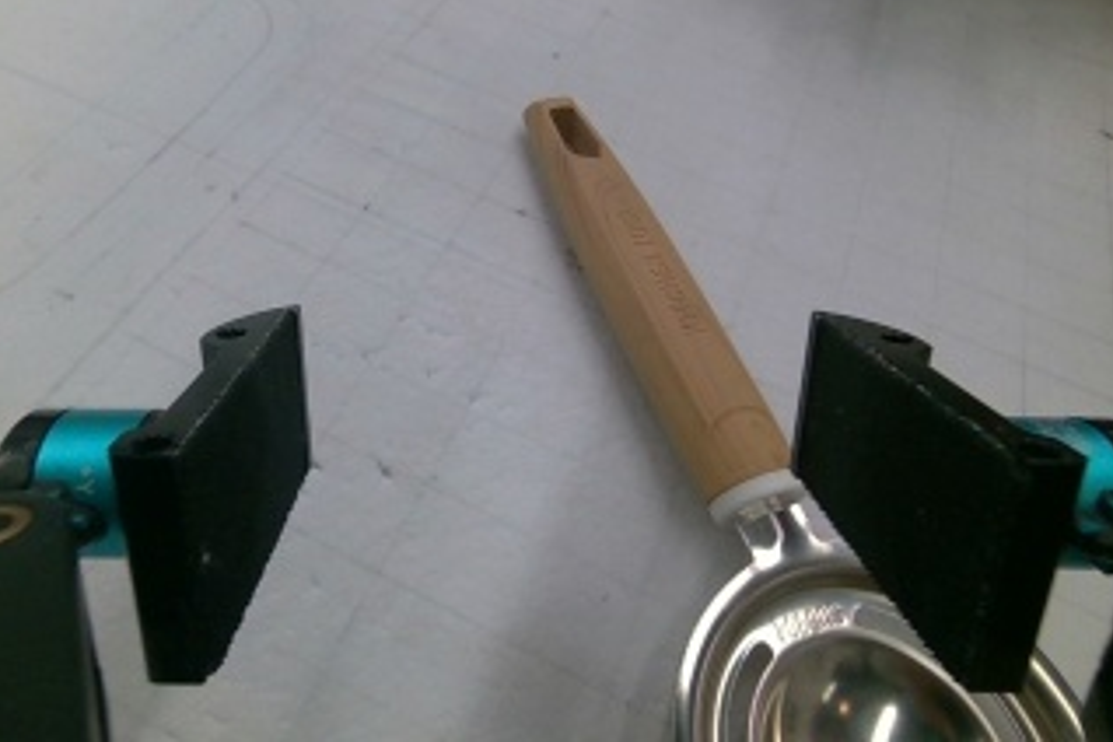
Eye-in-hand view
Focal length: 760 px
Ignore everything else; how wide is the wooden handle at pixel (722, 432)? The wooden handle at pixel (722, 432) is approximately 2.1cm in width.
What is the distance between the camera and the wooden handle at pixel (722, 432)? The wooden handle at pixel (722, 432) appears at a camera distance of 14.8cm.
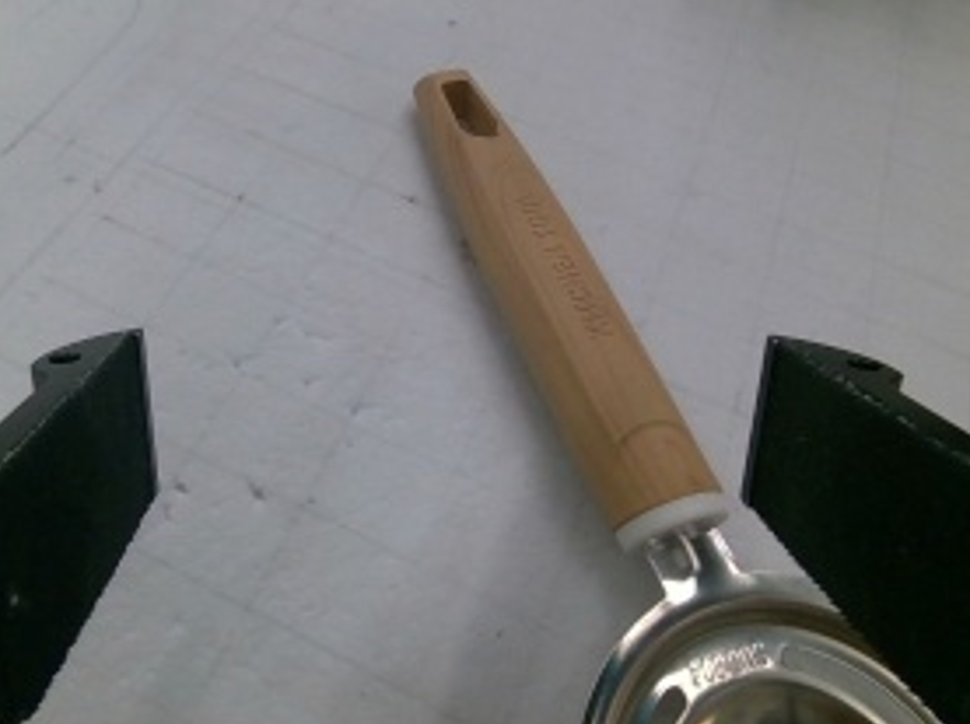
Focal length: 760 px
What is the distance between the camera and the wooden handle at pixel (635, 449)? The wooden handle at pixel (635, 449) appears at a camera distance of 13.1cm.
